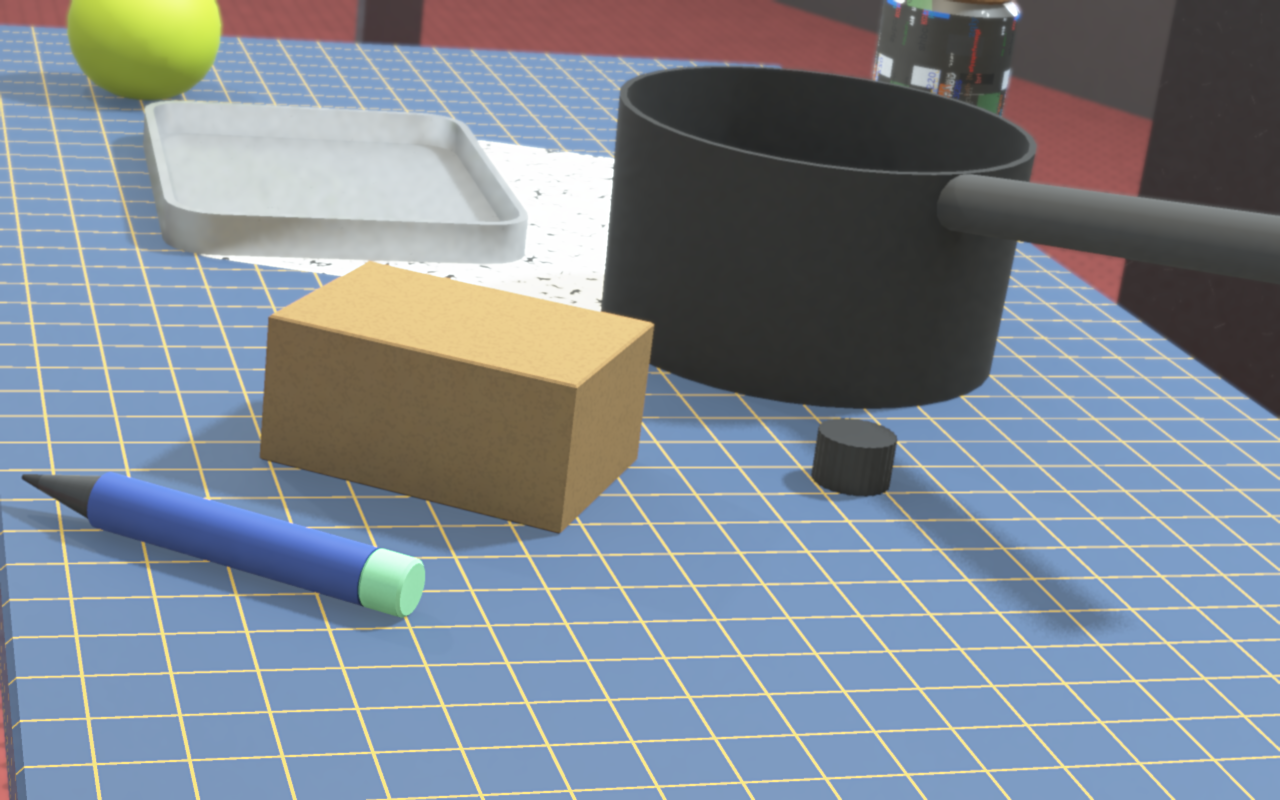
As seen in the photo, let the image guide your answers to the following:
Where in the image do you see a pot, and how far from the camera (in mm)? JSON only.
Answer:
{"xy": [853, 242], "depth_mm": 869}

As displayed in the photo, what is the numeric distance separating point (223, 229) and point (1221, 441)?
16.53 inches

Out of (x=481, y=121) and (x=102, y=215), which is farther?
(x=481, y=121)

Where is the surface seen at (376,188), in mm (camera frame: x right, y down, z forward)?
(-125, -100, 1097)

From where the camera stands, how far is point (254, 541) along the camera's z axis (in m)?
0.69

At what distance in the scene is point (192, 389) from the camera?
2.740 ft

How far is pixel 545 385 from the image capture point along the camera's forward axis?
2.419 ft

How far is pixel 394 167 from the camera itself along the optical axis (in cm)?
113.6

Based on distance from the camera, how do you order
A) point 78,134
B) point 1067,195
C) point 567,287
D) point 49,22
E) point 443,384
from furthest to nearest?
point 49,22, point 78,134, point 567,287, point 1067,195, point 443,384

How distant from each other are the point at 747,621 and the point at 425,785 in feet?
0.48

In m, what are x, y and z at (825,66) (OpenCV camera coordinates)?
(0.392, -0.705, 4.894)

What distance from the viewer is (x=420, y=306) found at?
0.79m

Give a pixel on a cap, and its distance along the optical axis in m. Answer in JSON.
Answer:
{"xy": [854, 457], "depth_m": 0.807}

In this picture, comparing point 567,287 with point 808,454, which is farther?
point 567,287

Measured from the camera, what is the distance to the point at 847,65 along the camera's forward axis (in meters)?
4.93

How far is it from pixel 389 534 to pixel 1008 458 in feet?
0.83

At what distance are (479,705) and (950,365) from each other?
0.33 metres

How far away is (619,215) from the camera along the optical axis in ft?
3.04

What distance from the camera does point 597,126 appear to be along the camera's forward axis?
50.24 inches
